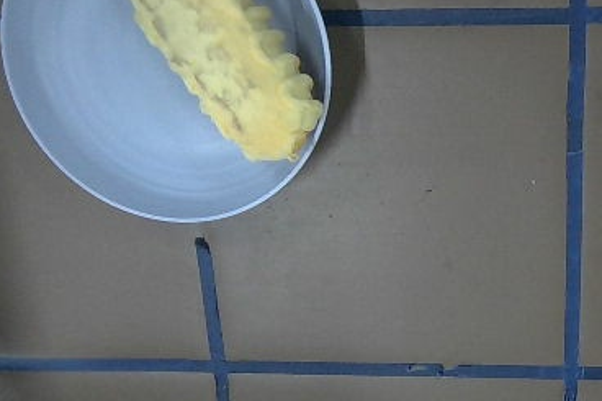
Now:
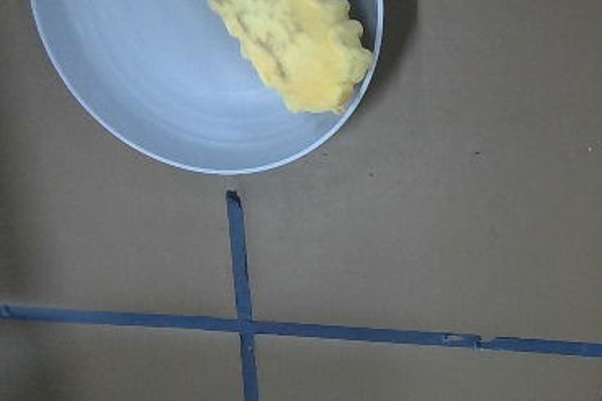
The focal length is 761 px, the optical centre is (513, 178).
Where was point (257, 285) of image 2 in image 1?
[229, 326]
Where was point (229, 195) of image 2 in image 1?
[198, 242]
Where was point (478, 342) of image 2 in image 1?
[441, 371]
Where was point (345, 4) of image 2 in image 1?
[295, 59]
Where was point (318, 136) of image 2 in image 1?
[276, 183]
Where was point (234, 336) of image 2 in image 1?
[209, 376]
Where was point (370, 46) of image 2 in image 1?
[320, 97]
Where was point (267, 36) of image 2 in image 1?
[223, 93]
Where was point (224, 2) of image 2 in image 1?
[183, 63]
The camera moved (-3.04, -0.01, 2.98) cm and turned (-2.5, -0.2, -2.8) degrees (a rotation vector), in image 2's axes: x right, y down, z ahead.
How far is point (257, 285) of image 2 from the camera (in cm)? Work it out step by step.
In image 1: (229, 326)
Lens distortion: small
Corrected for the turn = (229, 326) rotated by (2.5, 0.2, 2.8) degrees = (228, 278)
Shift in x = 228 - 257 = -29 px
Pixels from centre = 228 - 513 = -285 px
Depth = (focal length · move right - pixels from centre · move ahead) / shift = (761 · (-3.04) - (-285) · 2.98) / (-29) = (-2313.44 - (-849.3)) / (-29) = -1464.14 / (-29) = 50.5 cm
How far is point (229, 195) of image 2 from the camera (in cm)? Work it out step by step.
In image 1: (198, 242)
Lens distortion: small
Corrected for the turn = (198, 242) rotated by (2.5, 0.2, 2.8) degrees = (200, 193)
Shift in x = 200 - 229 = -29 px
Pixels from centre = 200 - 513 = -313 px
Depth = (focal length · move right - pixels from centre · move ahead) / shift = (761 · (-3.04) - (-313) · 2.98) / (-29) = (-2313.44 - (-932.74)) / (-29) = -1380.7 / (-29) = 47.6 cm
